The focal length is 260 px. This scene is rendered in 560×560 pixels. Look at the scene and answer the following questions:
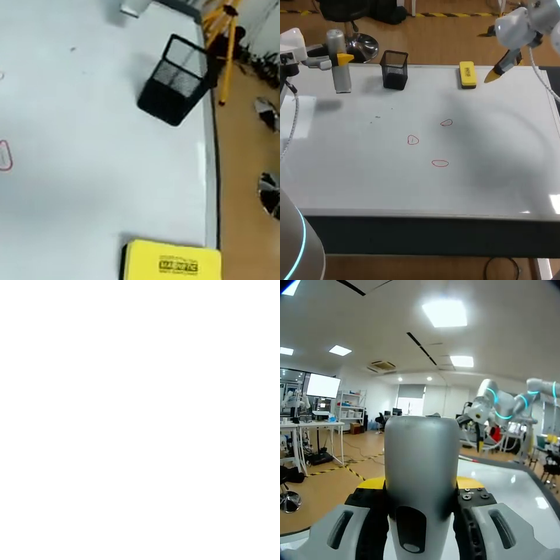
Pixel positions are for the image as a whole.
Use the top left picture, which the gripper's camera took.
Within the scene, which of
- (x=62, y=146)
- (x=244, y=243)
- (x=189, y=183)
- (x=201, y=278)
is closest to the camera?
(x=201, y=278)

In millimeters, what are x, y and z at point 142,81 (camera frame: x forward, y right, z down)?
(414, 5, -95)

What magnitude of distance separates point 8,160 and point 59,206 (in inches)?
3.04

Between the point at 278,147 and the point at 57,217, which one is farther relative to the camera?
the point at 278,147

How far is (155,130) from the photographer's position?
36.6 centimetres

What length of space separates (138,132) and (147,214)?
0.377ft

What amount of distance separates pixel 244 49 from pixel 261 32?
10.66 inches

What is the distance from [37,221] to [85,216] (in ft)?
0.168

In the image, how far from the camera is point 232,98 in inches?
76.56

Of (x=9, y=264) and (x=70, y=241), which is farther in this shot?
(x=70, y=241)

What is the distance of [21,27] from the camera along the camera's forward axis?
1.242 ft

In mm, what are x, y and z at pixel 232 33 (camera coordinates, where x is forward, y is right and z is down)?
(1622, 651, -736)

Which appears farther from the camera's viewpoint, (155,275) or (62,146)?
(62,146)

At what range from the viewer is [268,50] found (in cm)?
251.7

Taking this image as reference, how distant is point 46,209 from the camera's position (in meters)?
0.250

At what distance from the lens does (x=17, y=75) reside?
1.064 ft

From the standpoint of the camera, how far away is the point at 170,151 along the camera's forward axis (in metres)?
0.356

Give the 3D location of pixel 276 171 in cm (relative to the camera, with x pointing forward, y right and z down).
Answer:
(169.1, 99.3, 23.9)

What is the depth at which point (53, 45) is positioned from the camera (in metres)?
0.383

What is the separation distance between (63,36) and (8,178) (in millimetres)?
267

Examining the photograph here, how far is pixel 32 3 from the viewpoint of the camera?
42.5cm

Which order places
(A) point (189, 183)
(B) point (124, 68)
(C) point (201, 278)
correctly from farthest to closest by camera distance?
(B) point (124, 68), (A) point (189, 183), (C) point (201, 278)

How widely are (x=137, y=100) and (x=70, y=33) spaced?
0.173 metres
